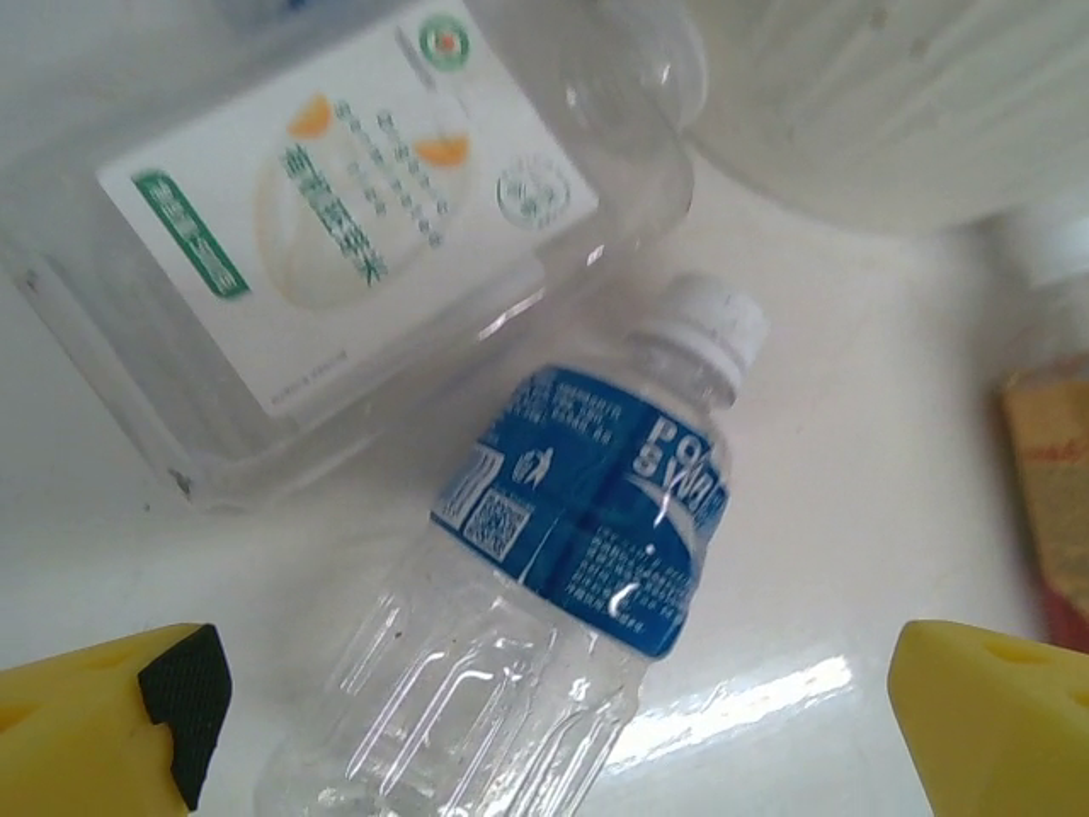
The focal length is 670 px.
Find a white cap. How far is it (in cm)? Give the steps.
Position in the image: (705, 319)
Endpoints: (662, 296), (756, 355)
Size in pixels = √((756 - 662)² + (355 - 296)²) = 111 px
Physical size ≈ 2.8 cm
Depth = focal length × physical size / size in pixels = 670 × 2.8 / 111 = 16.9 cm
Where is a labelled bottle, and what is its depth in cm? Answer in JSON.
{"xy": [482, 697], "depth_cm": 18.3}
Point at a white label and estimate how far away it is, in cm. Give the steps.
Position in the image: (330, 208)
Endpoints: (185, 301), (516, 85)
Size in pixels = √((516 - 185)² + (301 - 85)²) = 395 px
Physical size ≈ 8.5 cm
Depth = focal length × physical size / size in pixels = 670 × 8.5 / 395 = 14.4 cm
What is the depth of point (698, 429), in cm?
15.1
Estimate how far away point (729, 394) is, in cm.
16.6
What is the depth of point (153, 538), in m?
0.17
